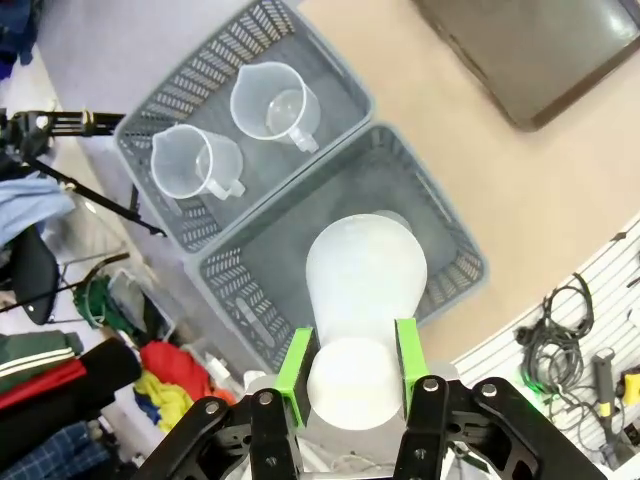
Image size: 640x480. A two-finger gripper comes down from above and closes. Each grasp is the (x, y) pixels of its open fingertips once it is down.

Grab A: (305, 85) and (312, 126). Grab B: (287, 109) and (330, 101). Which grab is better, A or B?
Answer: B

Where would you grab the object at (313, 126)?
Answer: [[289, 113], [319, 132]]

